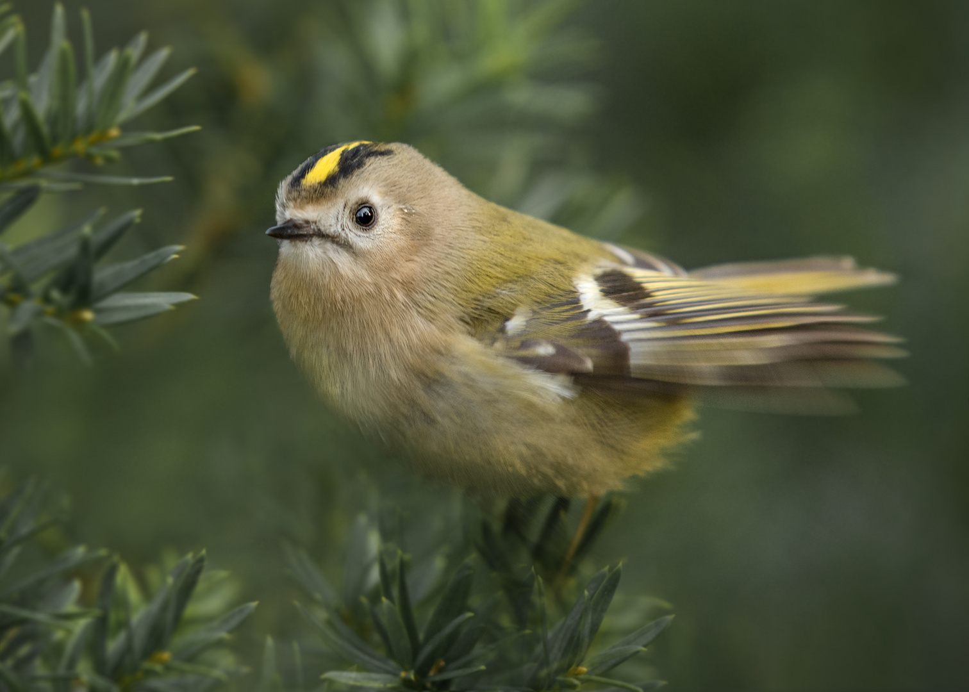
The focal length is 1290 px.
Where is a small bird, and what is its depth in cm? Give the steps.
Pixel: (538, 330)
Edges: (272, 287), (891, 384)
Apparent span = √((891 − 272)² + (384 − 287)²) = 627 px
Actual span ≈ 7.8 cm
Depth = focal length × actual span / apparent span = 1290 × 7.8 / 627 = 16.0 cm
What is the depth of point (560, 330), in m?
0.16
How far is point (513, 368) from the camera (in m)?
0.15
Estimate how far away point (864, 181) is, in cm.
18.7
